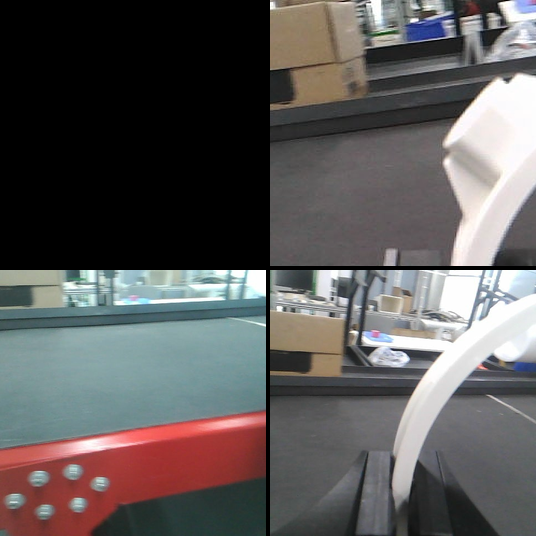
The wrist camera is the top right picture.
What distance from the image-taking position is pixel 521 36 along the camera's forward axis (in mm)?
1775

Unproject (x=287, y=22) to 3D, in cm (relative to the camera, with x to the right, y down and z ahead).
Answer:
(-23.4, -22.9, 115.3)

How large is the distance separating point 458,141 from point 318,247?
75.2cm

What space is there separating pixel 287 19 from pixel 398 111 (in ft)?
0.96

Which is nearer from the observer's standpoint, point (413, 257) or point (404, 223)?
point (413, 257)

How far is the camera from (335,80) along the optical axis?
46.59 inches

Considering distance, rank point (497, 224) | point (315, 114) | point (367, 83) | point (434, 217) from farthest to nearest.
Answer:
point (367, 83) → point (315, 114) → point (434, 217) → point (497, 224)

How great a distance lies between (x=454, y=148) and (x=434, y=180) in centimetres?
84.6

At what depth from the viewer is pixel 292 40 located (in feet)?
3.82

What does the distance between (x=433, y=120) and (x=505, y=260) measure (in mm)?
1072

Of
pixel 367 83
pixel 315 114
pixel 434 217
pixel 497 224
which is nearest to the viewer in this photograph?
pixel 497 224

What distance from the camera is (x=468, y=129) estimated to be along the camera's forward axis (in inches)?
3.71

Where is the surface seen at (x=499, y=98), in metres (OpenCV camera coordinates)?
(0.018, -0.006, 0.099)

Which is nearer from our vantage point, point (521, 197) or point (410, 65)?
point (521, 197)

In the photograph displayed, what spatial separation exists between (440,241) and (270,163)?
0.51m

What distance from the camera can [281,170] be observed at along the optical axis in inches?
43.25

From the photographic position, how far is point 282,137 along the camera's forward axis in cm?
122.3

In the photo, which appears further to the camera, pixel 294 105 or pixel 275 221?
pixel 294 105

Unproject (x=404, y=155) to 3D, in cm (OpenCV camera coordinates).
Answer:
(0.5, 4.5, 105.8)

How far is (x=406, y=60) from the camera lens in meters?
1.82

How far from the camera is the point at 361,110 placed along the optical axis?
116.9 centimetres

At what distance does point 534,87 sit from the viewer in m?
0.10

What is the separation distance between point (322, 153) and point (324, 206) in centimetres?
22.9
